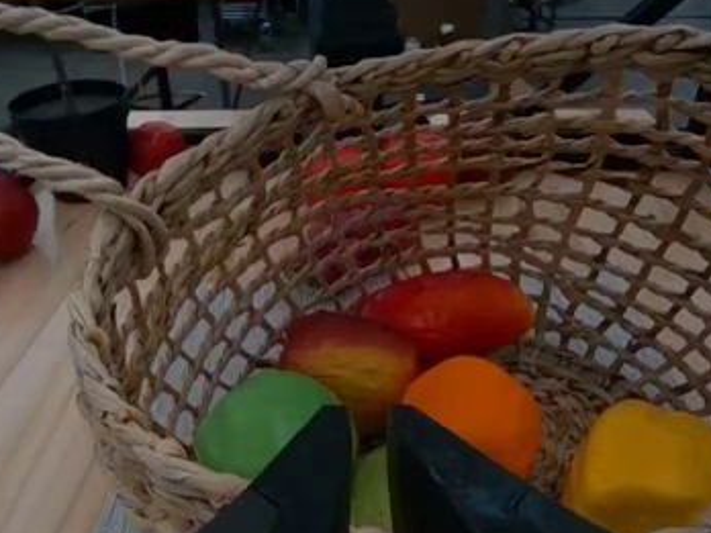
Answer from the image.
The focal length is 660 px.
From what the wrist cam shows, up or down to be dead-on the yellow pepper at (648, 466)?
A. up
B. down
B
how far the red-and-yellow fruit at (354, 354) from gripper fingers
A. 125 mm
B. 215 mm
C. 370 mm
D. 73 mm
B
How far does the arm still need to advance before the fingertips are even with the green apple at (264, 421)?
A. 89 mm
B. 336 mm
C. 46 mm
D. 173 mm
D
